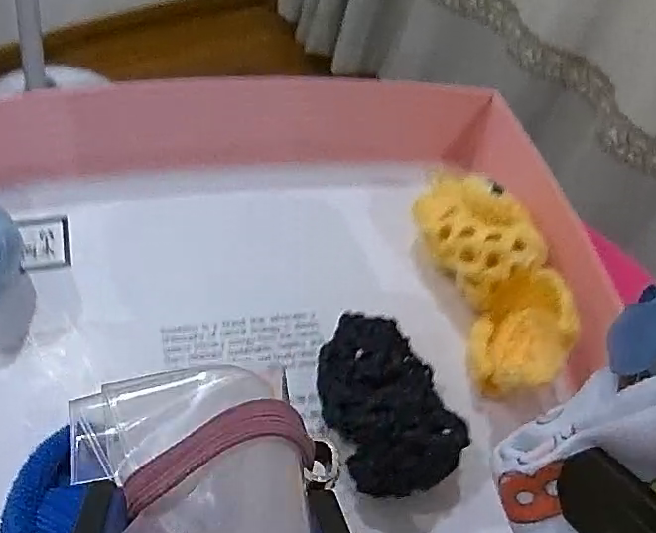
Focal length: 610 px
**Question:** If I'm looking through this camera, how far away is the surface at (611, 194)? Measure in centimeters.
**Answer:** 100.4 cm

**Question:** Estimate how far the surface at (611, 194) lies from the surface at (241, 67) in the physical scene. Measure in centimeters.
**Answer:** 91.1 cm

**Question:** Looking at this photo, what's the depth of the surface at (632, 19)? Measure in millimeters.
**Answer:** 887 mm

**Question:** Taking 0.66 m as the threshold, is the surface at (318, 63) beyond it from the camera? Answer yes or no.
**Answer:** Yes

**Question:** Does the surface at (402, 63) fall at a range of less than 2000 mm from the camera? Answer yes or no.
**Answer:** Yes

